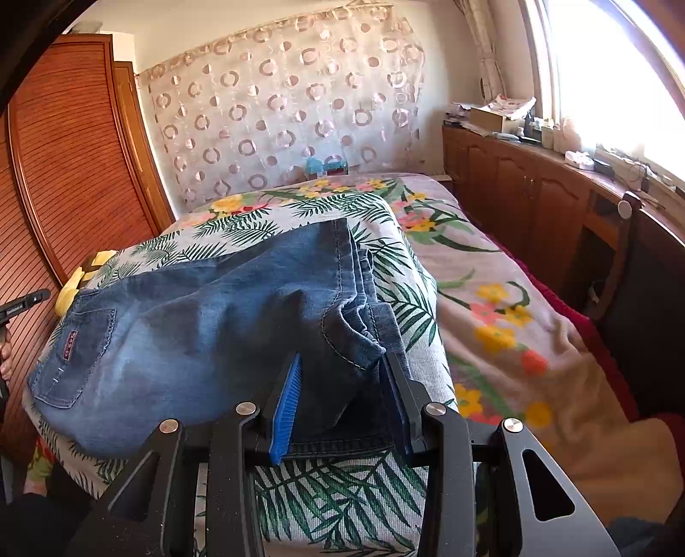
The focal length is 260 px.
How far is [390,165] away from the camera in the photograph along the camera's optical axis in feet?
6.087

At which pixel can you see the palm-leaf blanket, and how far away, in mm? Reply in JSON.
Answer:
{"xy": [343, 493], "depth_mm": 116}

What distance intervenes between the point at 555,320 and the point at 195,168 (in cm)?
239.8

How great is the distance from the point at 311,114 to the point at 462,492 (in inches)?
82.61

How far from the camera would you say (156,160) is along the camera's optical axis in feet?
5.518

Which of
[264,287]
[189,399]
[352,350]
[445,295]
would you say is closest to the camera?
[352,350]

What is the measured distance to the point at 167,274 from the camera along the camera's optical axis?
0.271 metres

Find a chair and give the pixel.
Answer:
(621, 257)

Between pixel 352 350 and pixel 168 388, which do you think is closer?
pixel 352 350

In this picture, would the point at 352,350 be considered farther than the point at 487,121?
No

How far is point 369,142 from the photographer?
5.781 ft

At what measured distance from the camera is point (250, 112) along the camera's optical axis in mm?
1571

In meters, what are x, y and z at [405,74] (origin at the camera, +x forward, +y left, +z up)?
(1.402, -0.476, 1.574)

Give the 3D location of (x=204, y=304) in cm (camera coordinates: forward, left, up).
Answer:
(21.4, 12.0, -1.1)

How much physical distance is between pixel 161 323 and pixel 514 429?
269 mm

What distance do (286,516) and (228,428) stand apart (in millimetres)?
91

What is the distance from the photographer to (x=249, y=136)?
1689mm

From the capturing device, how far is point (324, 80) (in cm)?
145.9

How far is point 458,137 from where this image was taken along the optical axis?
1.483 meters
